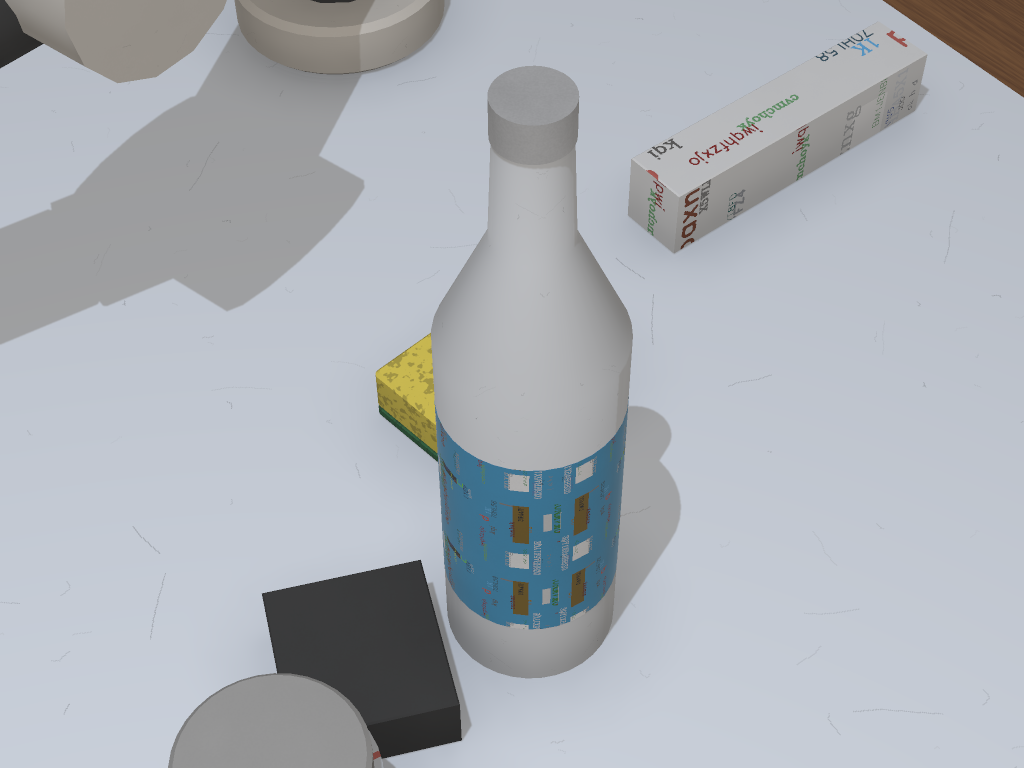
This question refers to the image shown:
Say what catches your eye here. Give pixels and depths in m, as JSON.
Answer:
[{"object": "bottle", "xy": [531, 402], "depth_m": 0.631}]

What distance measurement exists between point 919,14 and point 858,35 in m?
1.689

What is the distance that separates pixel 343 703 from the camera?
25.83 inches

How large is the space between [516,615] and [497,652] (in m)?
0.034

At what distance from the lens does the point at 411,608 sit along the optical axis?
2.494 feet

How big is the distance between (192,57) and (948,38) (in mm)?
1749

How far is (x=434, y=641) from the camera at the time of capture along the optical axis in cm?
74.9

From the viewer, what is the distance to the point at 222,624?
79.3 centimetres

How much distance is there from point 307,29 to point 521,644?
0.433 m

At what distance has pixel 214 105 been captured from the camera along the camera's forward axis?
3.369ft

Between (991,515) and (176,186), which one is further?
(176,186)

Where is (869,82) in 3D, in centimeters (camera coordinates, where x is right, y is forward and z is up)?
(19.9, 97.1, 16.8)

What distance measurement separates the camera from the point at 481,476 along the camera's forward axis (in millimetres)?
671

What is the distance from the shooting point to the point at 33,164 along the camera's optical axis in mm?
994

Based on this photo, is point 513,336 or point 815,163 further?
point 815,163

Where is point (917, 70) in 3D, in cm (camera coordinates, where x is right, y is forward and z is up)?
(23.0, 99.2, 17.8)

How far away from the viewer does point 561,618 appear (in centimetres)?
74.1

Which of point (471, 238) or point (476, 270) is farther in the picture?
point (471, 238)
